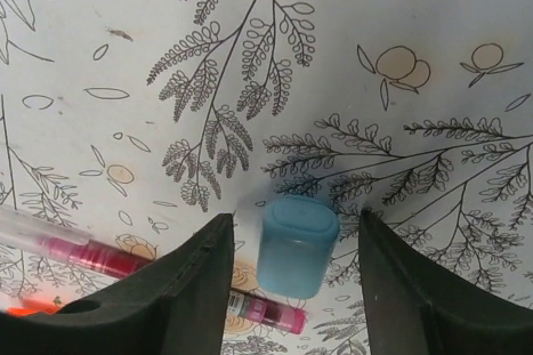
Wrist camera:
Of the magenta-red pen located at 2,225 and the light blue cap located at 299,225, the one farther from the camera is the magenta-red pen.
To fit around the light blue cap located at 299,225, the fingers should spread 2.2 cm.
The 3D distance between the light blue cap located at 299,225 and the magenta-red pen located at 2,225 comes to 12.1 cm.
